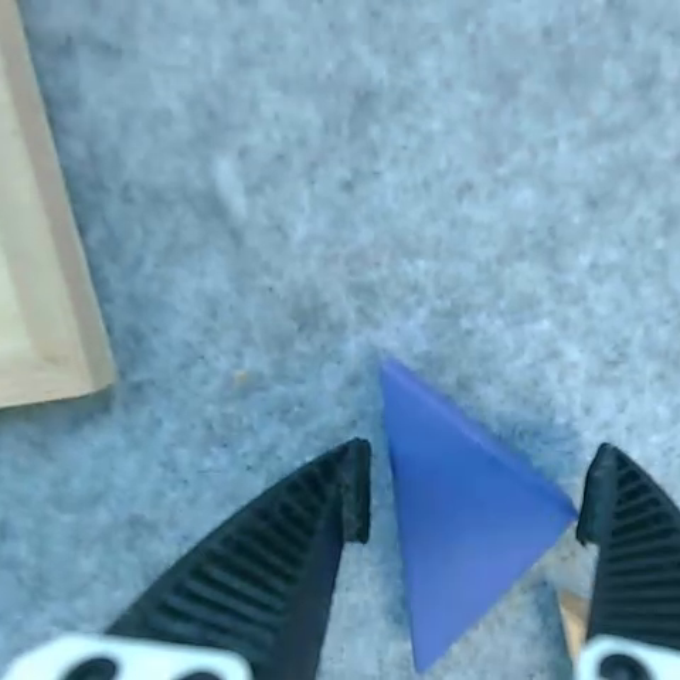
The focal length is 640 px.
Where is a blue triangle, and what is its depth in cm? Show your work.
Position in the image: (479, 516)
Endpoints: (399, 515), (566, 494)
Size in the image = sqrt((566 - 399)^2 + (515 - 494)^2) = 168 px
Physical size ≈ 3.1 cm
Depth = focal length * physical size / size in the image = 640 * 3.1 / 168 = 11.8 cm
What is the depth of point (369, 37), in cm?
11.1
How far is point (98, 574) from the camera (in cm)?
14.0
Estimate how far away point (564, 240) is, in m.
0.117
